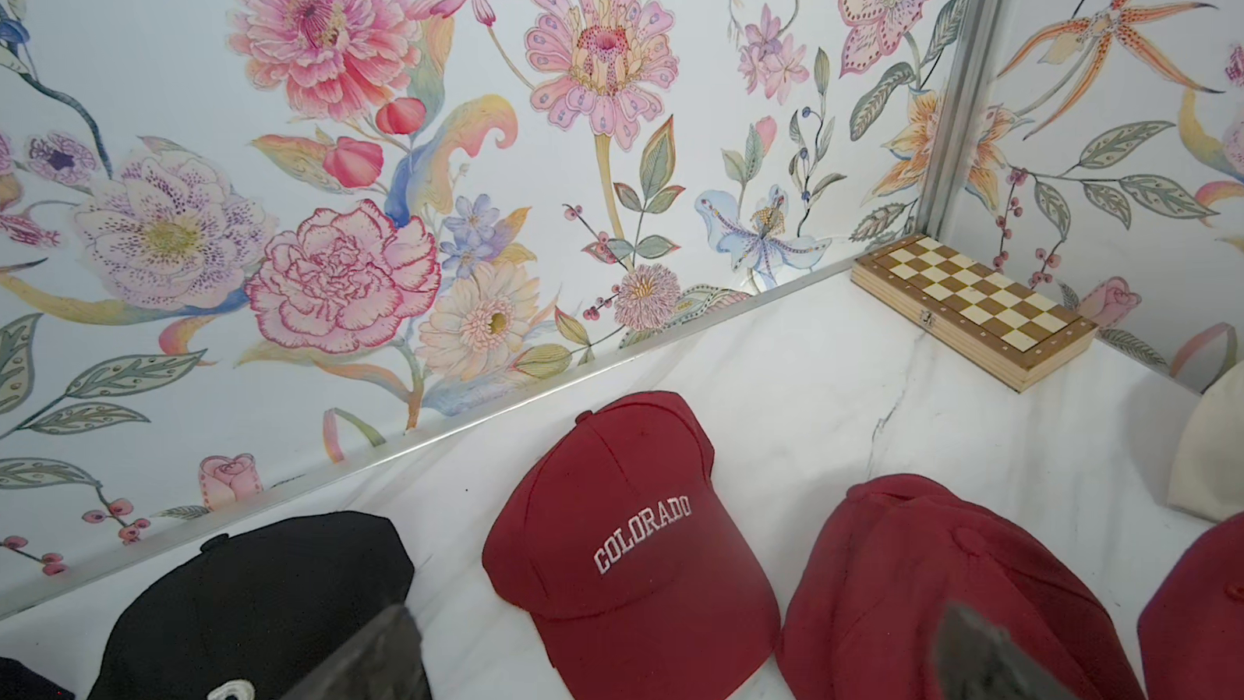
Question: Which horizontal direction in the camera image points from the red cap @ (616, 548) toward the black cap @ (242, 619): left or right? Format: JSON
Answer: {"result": "left"}

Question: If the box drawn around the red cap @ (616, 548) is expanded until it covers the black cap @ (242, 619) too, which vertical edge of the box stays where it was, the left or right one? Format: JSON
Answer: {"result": "right"}

